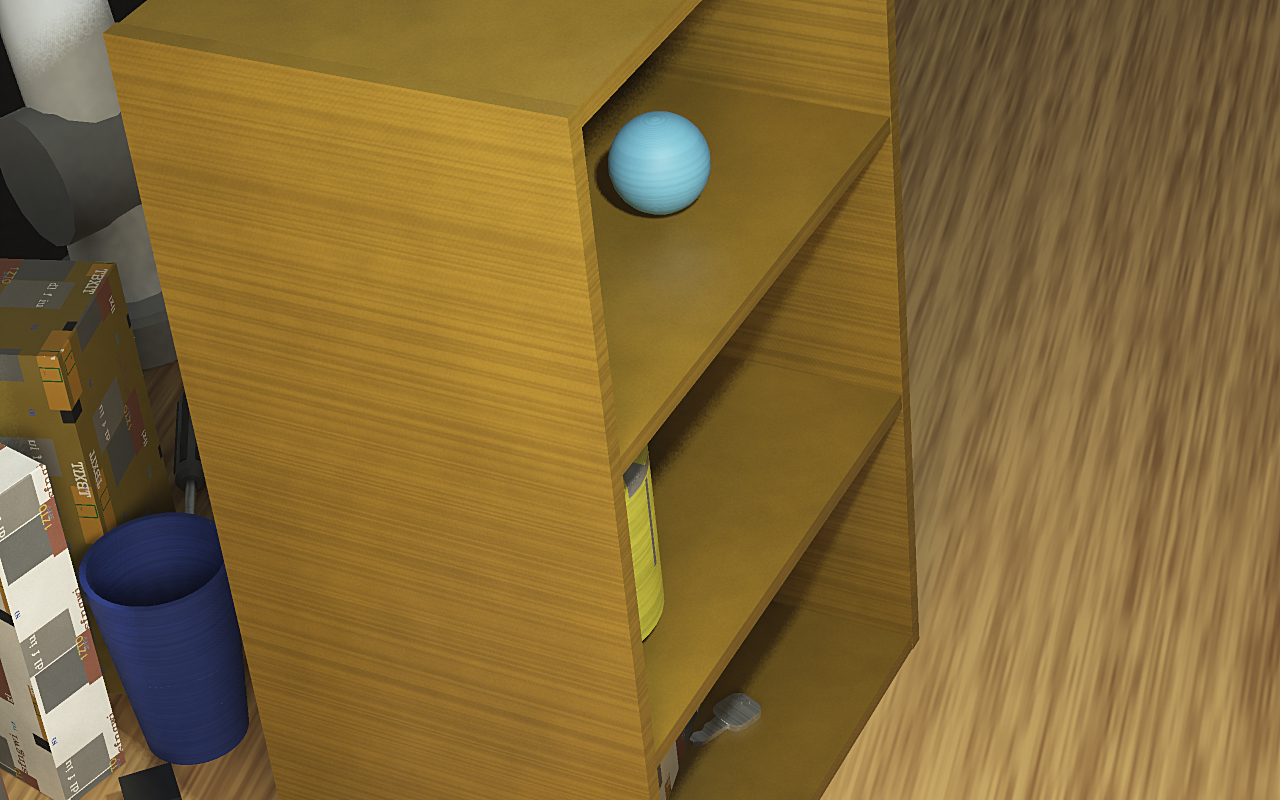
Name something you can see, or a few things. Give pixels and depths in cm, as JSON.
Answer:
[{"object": "ball", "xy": [659, 162], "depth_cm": 105.1}, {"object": "key", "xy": [728, 718], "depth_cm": 124.8}]

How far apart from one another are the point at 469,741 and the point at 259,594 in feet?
0.328

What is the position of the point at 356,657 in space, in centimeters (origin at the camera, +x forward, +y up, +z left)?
(107.3, -10.0, 11.0)

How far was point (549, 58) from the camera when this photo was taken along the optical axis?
89.9 centimetres

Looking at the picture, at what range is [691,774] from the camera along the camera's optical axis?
1.226m

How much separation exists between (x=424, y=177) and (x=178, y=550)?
1.337 feet

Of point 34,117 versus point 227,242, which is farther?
point 34,117

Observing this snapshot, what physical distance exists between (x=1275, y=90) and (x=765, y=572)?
69.1 cm

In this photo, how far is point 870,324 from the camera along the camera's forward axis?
1.190m

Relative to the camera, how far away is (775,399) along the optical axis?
3.968 ft

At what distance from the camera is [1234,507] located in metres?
1.353

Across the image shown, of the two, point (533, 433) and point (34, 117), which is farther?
point (34, 117)

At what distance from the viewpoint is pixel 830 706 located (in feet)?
4.112

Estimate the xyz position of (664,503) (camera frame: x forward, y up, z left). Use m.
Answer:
(1.158, -0.043, -0.010)

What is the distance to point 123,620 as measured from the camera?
3.968 ft

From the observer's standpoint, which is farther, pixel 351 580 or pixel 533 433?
pixel 351 580

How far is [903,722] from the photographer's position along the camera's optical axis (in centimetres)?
125.2

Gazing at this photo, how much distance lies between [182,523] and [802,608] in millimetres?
292
